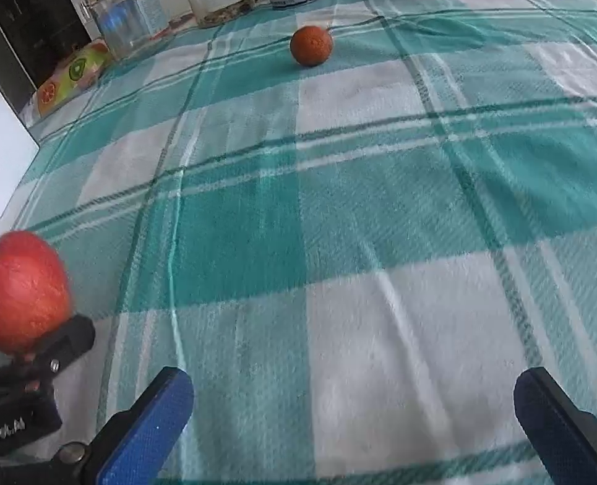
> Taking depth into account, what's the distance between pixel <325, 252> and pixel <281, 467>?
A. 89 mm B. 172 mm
A
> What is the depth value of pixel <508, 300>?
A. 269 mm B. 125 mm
B
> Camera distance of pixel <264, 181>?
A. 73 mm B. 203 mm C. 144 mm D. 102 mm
B
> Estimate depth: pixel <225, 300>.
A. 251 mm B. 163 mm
B
